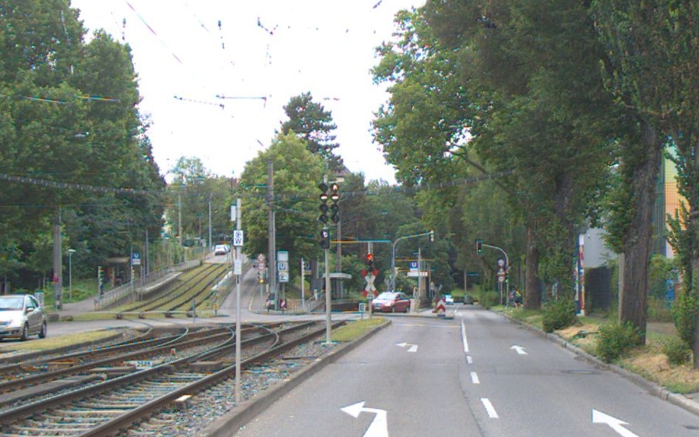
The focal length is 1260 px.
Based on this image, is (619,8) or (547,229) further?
(547,229)

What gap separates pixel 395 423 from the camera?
15728 mm

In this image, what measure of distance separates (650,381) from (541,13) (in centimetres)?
927

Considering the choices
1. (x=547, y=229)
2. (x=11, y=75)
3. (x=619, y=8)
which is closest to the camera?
(x=619, y=8)

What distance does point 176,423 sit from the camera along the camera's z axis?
50.3ft

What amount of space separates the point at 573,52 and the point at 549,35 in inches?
26.2

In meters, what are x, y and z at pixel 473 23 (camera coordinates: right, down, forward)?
(4.33, -6.46, 44.13)

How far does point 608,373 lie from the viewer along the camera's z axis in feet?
86.2

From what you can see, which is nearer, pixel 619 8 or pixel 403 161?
pixel 619 8

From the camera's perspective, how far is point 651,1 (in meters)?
22.5

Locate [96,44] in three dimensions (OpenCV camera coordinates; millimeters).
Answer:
(-15336, -9964, 77592)

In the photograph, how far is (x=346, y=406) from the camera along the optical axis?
17.9m

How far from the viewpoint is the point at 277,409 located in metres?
17.0

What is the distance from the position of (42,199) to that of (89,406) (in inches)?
2219

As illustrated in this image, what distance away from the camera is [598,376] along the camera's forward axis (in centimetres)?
2545

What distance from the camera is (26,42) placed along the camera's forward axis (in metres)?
75.7

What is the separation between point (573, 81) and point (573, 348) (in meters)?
9.70

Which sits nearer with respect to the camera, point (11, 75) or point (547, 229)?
point (547, 229)

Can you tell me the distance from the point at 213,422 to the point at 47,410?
3.08 meters

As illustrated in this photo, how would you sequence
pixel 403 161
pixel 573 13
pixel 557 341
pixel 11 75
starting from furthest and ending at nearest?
1. pixel 11 75
2. pixel 403 161
3. pixel 557 341
4. pixel 573 13

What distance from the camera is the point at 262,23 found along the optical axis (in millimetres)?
30581

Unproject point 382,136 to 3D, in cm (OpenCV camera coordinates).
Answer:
(180, -427, 6902)

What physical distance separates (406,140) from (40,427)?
54.2 m
